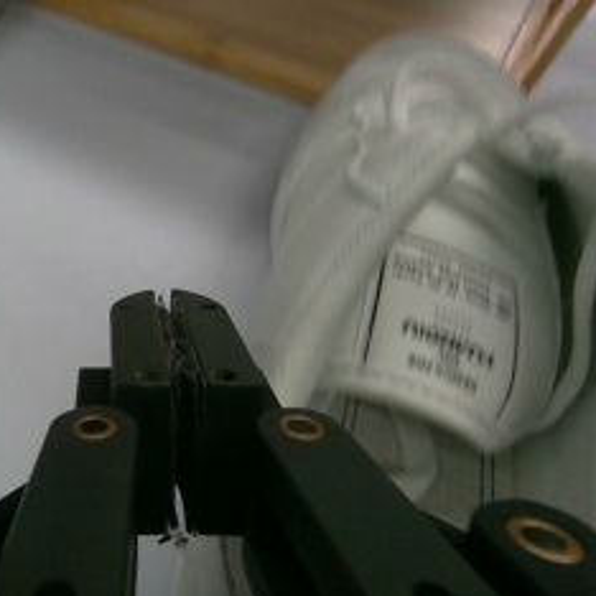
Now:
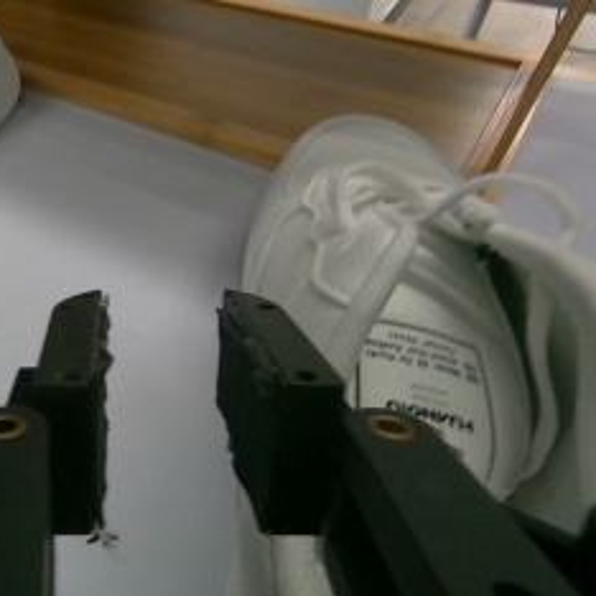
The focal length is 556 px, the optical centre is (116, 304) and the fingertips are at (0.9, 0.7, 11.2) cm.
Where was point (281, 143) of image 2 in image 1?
[296, 68]
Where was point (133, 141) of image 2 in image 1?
[129, 61]
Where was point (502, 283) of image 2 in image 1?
[558, 224]
